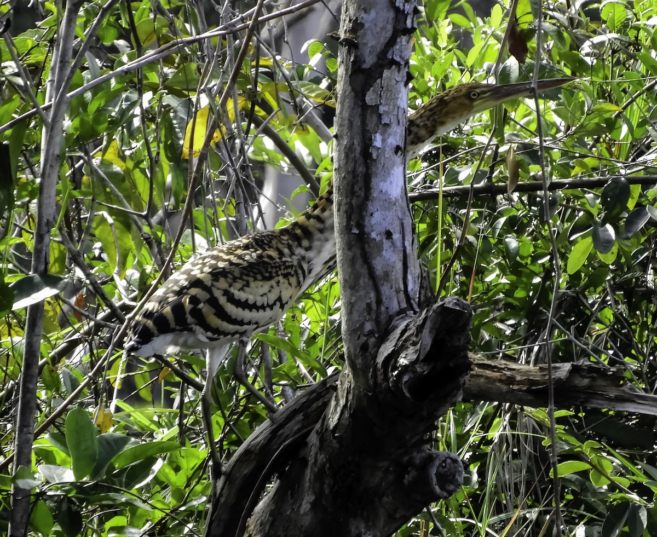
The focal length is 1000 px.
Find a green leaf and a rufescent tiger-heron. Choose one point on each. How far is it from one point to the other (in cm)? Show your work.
Green leaf: pixel (293, 352), depth ~ 111.6 cm
Rufescent tiger-heron: pixel (279, 255), depth ~ 134.7 cm
Gap in the image plane ~ 11.4 cm
Depth gap = 134.7 - 111.6 = 23.1 cm
Straight-line distance = sqrt(gap in the image plane**2 + depth gap**2) = sqrt(11.4**2 + 23.1**2) = 25.8 cm
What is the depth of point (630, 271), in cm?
134.9
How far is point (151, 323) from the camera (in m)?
1.194
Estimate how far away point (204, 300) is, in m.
1.257
